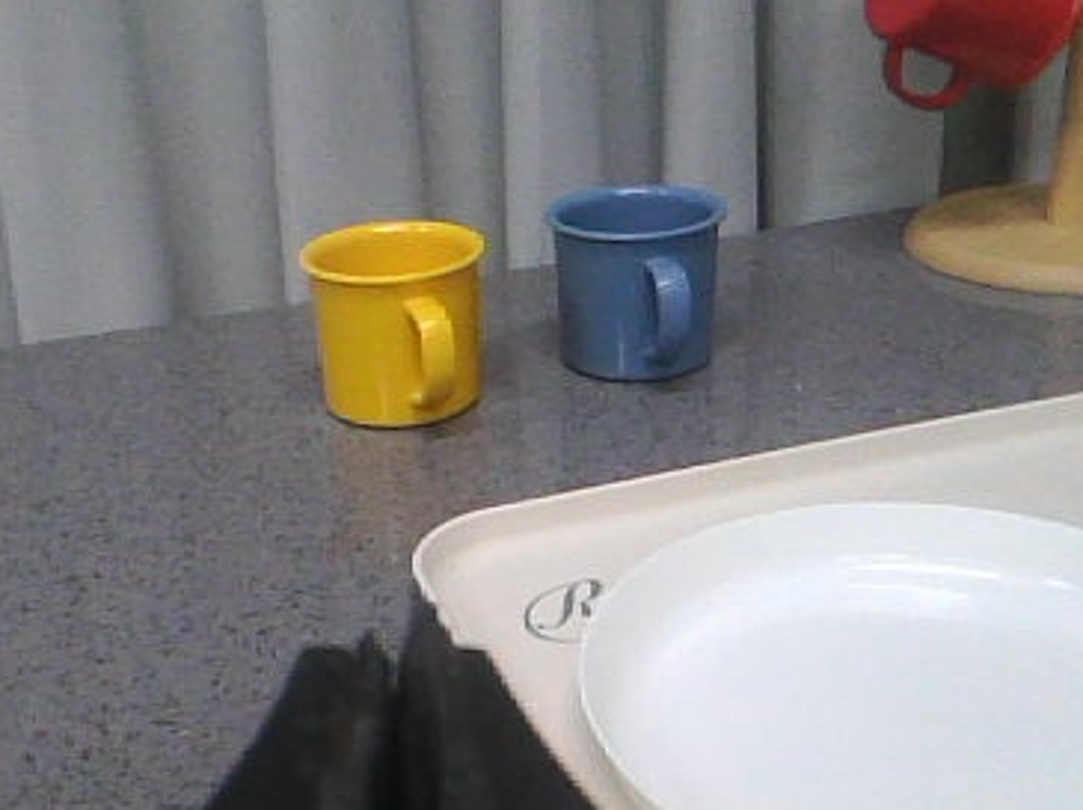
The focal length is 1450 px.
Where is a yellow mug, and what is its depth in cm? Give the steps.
Location: (393, 280)
Edge pixels: (318, 323), (479, 323)
Apparent size = 479 - 318 = 161 px
Physical size: about 6.7 cm
Distance = focal length * physical size / apparent size = 1450 * 6.7 / 161 = 60.3 cm
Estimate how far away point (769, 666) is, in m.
0.42
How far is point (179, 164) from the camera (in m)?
0.74
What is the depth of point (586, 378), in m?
0.65
